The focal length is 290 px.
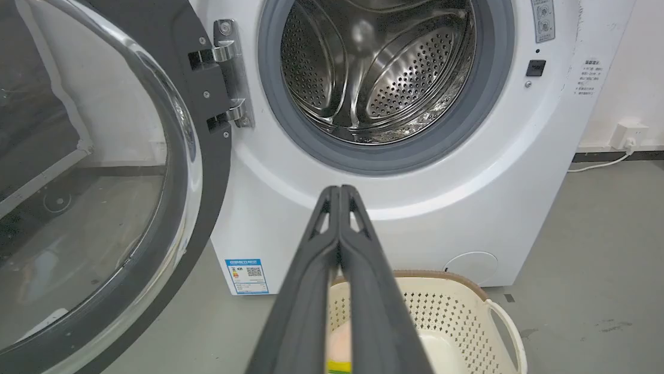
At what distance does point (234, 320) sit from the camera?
620 millimetres

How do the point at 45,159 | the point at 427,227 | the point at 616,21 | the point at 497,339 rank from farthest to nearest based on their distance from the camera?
the point at 427,227
the point at 497,339
the point at 616,21
the point at 45,159

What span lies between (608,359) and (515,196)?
373mm

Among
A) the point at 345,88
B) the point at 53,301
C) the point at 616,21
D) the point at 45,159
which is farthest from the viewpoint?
the point at 345,88

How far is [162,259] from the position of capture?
27.0cm

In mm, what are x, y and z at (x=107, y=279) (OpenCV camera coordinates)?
(-230, 95, 304)

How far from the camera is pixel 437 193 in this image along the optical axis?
48.9cm

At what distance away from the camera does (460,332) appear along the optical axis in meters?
0.52

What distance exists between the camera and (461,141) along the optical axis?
0.44 m

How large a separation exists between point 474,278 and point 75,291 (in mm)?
630

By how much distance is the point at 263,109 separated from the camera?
0.42m

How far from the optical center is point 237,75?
1.261 ft

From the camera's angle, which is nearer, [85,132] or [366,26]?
[85,132]

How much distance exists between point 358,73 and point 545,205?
500 millimetres

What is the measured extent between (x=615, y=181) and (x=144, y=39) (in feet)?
4.36

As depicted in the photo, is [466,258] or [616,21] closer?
[616,21]

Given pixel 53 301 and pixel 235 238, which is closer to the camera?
pixel 53 301

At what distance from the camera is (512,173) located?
444 mm

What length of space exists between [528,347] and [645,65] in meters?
1.00

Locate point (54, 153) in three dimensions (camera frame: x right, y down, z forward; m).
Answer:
(-0.220, -0.026, 0.231)

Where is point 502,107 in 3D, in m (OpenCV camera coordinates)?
(0.247, -0.115, 0.406)

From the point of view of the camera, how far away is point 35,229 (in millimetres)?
238

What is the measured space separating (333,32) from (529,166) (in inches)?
19.36
